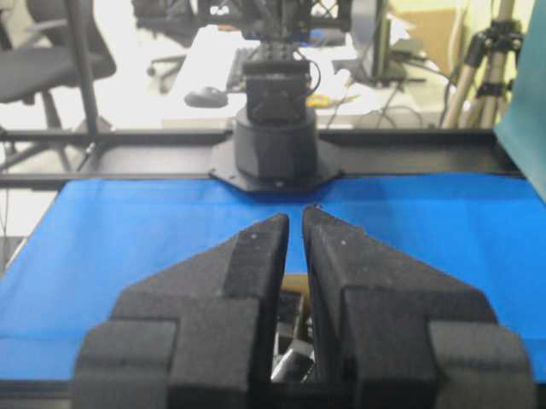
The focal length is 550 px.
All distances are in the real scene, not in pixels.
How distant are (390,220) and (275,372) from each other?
13.69 inches

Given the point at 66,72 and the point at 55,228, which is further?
the point at 66,72

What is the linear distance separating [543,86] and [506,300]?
1.144ft

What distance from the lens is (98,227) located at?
71.8 cm

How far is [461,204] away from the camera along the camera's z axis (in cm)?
76.5

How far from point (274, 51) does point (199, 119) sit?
0.38 meters

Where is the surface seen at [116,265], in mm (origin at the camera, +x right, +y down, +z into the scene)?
(-179, 62, 647)

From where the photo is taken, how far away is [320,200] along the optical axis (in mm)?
774

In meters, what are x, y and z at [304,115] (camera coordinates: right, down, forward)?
(0.050, -0.137, 0.782)

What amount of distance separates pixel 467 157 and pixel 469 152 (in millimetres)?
20

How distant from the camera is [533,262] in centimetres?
64.7

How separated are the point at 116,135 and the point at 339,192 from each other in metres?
0.41

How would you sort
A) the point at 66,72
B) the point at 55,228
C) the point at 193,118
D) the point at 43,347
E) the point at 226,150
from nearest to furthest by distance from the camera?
1. the point at 43,347
2. the point at 55,228
3. the point at 226,150
4. the point at 193,118
5. the point at 66,72

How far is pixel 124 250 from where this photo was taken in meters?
0.67

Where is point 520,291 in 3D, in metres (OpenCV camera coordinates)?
(0.272, 0.086, 0.600)

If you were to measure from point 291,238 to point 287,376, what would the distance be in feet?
0.91

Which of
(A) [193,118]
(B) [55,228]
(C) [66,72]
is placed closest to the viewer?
(B) [55,228]

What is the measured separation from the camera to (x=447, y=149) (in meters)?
0.92

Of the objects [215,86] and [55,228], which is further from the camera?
[215,86]

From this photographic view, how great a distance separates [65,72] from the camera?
2.24 m

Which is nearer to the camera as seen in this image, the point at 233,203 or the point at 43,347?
the point at 43,347

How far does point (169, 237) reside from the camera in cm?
69.7

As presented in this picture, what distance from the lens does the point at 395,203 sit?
768 mm
